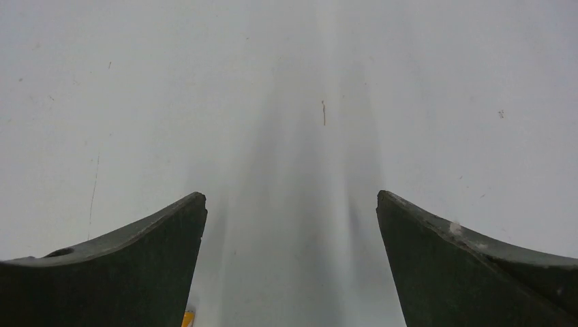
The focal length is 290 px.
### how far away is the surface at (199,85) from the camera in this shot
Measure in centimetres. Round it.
Around 29 centimetres.

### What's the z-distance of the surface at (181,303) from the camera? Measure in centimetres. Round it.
It's roughly 12 centimetres from the lens.

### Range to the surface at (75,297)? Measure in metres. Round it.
I'd estimate 0.06 metres.

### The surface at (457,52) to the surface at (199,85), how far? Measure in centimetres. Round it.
Looks like 24 centimetres.

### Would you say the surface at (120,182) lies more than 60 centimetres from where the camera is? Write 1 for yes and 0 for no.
0

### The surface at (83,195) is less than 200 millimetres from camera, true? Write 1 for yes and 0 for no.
0

